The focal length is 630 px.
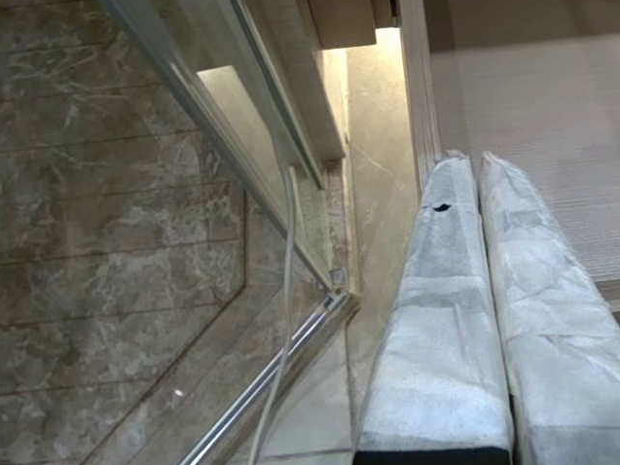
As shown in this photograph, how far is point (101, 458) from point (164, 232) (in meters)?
0.266

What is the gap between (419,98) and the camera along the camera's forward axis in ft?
1.450

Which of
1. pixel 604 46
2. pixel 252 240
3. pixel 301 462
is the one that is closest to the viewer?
pixel 604 46

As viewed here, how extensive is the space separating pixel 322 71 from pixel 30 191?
0.457 metres

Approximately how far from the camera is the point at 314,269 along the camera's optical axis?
67.5cm

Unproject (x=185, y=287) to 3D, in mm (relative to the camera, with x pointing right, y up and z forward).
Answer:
(-147, -66, 800)

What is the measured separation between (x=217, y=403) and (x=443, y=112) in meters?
0.420

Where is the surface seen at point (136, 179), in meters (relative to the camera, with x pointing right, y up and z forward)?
(-0.220, 0.070, 0.860)

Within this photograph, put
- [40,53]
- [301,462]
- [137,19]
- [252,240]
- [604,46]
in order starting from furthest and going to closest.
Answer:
[40,53] > [252,240] > [301,462] > [604,46] > [137,19]

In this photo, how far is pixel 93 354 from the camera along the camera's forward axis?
31.00 inches

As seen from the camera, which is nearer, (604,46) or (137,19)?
(137,19)

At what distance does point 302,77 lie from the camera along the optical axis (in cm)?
62.0

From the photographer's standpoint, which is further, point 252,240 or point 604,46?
point 252,240

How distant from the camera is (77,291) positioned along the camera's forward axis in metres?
0.819

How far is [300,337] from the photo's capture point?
0.749m

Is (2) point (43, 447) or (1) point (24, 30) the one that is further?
(1) point (24, 30)

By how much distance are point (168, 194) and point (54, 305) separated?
187 millimetres

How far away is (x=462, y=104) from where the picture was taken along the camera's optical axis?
21.83 inches

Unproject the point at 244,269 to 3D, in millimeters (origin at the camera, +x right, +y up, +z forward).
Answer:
(-77, -46, 800)

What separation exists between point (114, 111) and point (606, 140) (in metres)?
0.651

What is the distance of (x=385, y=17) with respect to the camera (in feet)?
2.019

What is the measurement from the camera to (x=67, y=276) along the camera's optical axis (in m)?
0.828

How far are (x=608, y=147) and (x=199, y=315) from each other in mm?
505
